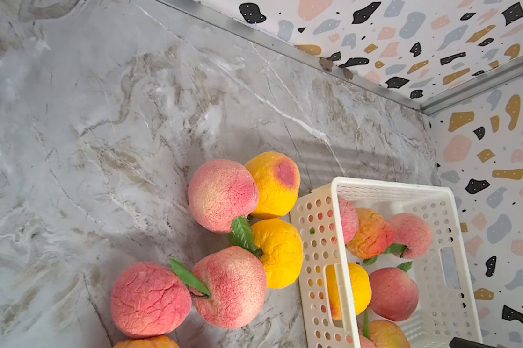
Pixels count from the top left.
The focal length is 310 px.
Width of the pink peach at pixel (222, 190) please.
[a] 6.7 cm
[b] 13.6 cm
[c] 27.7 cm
a
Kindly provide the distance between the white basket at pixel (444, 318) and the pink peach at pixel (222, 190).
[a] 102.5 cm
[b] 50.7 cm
b
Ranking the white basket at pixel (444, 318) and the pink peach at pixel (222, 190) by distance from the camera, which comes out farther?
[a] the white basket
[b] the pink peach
a
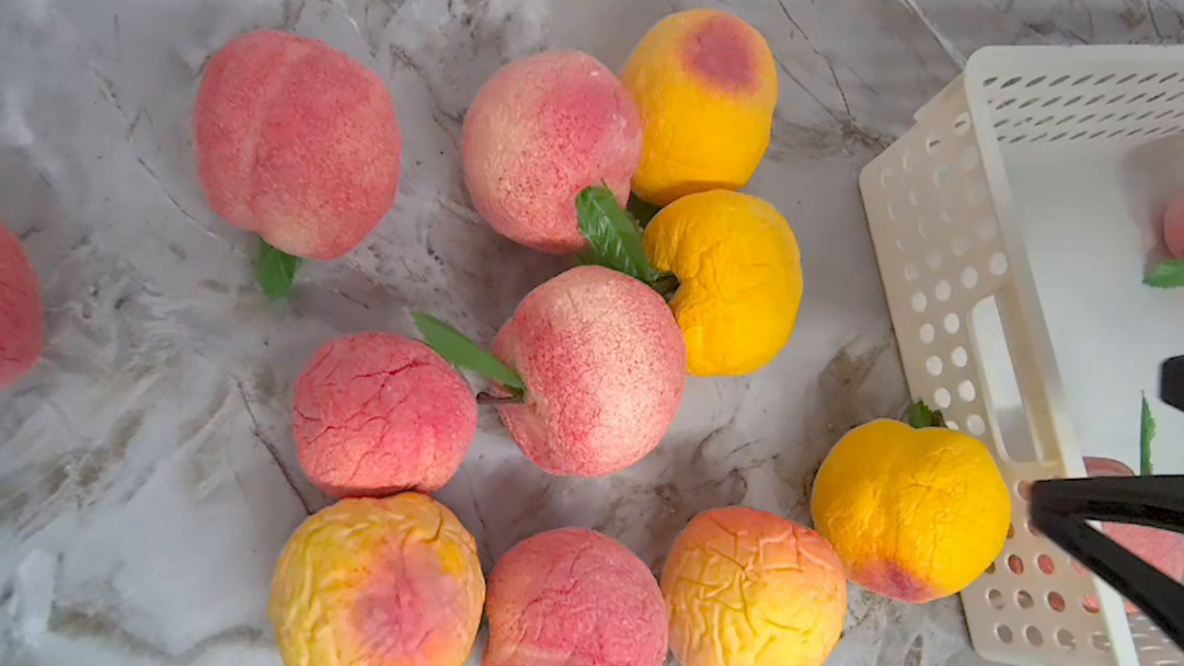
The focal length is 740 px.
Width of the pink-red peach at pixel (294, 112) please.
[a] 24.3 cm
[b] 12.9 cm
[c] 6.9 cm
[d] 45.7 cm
c
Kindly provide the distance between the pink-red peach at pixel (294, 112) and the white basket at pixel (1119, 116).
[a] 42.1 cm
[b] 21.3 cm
a
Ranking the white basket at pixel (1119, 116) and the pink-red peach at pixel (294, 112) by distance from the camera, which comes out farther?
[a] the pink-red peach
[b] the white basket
b
